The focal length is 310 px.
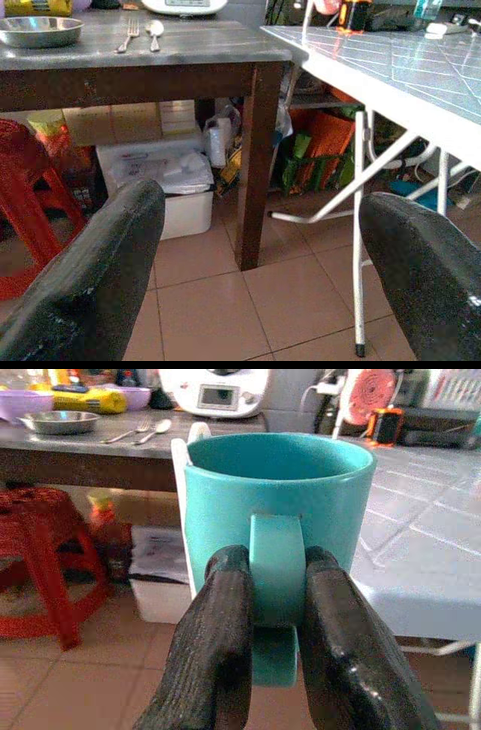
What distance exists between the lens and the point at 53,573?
0.924 metres

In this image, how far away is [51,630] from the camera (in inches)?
39.81

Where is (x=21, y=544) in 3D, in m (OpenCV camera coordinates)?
(-0.627, -0.001, 0.871)

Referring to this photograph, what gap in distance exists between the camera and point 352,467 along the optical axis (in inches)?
5.64

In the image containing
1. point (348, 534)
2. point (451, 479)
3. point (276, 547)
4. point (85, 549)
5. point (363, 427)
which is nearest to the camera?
point (276, 547)

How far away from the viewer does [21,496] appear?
956 millimetres

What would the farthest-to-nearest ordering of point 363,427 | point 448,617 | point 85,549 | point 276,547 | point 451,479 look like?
point 85,549, point 363,427, point 451,479, point 448,617, point 276,547

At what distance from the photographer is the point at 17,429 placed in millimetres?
679

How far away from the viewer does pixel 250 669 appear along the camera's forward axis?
0.063 metres

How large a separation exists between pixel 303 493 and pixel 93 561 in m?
1.196

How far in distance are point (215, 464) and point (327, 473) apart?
0.190 ft

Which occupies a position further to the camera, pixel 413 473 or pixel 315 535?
pixel 413 473

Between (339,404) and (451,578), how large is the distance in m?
0.771

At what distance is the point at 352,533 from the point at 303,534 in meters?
0.028

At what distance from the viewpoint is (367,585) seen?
0.227 meters

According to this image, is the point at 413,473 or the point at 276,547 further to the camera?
the point at 413,473

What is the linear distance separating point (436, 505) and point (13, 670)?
119.8 cm

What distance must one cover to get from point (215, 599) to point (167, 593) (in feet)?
3.357

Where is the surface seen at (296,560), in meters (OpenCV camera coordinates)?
(0.015, 0.004, 0.081)

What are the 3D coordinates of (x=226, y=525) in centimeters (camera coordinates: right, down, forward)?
(-0.5, -0.7, 10.1)

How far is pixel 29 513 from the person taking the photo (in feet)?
2.869

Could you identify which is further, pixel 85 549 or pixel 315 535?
pixel 85 549

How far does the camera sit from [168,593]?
41.41 inches
